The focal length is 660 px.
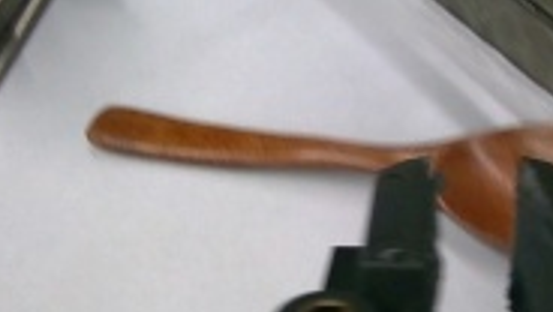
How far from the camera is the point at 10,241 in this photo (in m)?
0.221

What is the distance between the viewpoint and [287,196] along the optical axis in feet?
0.659

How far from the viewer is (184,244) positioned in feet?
0.661

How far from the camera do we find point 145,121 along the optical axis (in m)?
0.225

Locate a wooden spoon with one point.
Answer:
(253,145)

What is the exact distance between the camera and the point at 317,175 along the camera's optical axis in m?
0.202

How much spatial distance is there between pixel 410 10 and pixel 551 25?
0.221 feet

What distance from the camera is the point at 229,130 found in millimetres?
213

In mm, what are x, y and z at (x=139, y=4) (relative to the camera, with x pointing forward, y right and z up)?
(275, -52, 60)

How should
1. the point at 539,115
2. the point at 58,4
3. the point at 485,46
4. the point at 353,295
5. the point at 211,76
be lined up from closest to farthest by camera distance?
1. the point at 353,295
2. the point at 539,115
3. the point at 485,46
4. the point at 211,76
5. the point at 58,4

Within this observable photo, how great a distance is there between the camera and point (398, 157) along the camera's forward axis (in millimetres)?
184

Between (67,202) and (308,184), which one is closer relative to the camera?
(308,184)

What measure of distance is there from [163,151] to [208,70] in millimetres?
40

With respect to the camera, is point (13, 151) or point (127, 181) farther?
point (13, 151)

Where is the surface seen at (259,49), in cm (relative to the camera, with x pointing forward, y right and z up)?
(24.2, -0.5, 3.8)

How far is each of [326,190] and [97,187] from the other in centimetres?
7.6

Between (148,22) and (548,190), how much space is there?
0.210 metres

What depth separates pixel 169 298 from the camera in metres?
0.193
